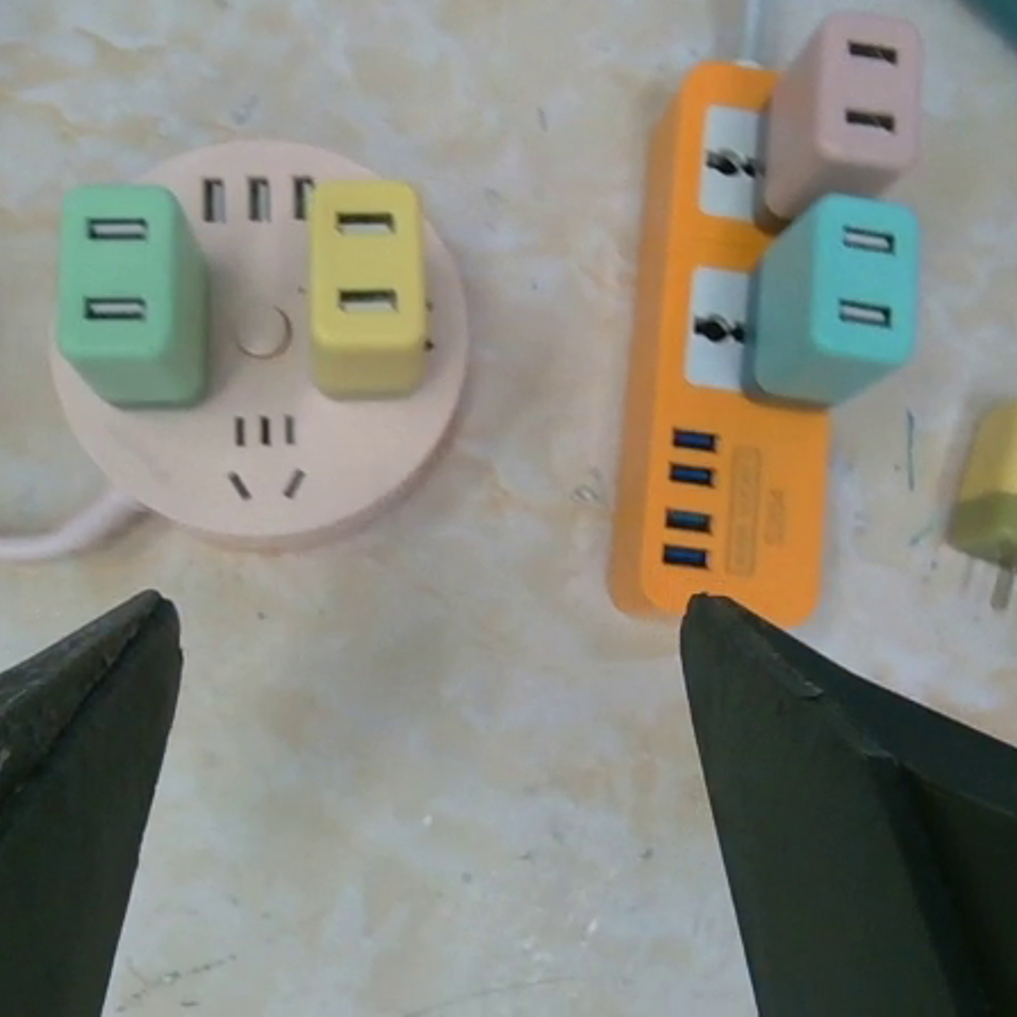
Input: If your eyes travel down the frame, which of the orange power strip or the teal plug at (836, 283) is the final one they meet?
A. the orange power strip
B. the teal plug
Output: A.
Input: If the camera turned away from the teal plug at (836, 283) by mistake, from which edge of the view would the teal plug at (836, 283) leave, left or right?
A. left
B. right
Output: B.
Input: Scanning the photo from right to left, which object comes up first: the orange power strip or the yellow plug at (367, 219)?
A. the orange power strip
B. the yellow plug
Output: A.
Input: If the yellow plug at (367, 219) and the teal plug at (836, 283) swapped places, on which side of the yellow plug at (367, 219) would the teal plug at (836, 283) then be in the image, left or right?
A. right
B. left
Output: B.
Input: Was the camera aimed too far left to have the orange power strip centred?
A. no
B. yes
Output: B.
